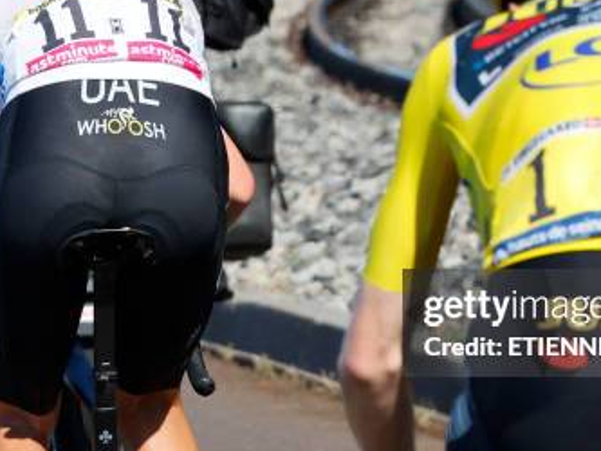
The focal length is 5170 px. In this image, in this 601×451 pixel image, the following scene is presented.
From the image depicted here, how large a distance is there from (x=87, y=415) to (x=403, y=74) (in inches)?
705

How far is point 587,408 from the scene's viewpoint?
23.3 ft

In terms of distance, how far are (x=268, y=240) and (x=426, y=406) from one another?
11.7 ft

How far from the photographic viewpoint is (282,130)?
2851 centimetres

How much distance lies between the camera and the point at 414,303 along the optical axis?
7.98 m

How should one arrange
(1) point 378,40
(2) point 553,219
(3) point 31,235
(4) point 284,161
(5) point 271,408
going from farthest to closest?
(1) point 378,40, (4) point 284,161, (5) point 271,408, (3) point 31,235, (2) point 553,219

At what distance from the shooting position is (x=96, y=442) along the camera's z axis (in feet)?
33.1

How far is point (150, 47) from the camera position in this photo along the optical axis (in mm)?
9913

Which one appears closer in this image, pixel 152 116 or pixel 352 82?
pixel 152 116

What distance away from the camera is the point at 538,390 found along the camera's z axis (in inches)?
283

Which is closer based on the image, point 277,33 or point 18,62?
point 18,62

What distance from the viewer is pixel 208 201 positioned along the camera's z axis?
984cm

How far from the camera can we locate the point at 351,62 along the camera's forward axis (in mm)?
31120

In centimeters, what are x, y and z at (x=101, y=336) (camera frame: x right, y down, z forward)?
(-38, 21, 994)

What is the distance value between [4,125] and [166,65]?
352 millimetres

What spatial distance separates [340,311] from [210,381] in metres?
7.38

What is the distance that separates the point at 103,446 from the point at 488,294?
262 cm

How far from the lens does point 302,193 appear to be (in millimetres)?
24140

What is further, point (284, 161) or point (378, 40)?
point (378, 40)

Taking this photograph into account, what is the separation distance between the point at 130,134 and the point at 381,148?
1639cm

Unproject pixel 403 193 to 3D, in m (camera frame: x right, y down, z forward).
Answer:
(0.16, -0.05, 7.81)

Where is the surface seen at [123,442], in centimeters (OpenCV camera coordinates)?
(-36, 45, 1064)

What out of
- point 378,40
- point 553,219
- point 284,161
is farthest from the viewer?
point 378,40
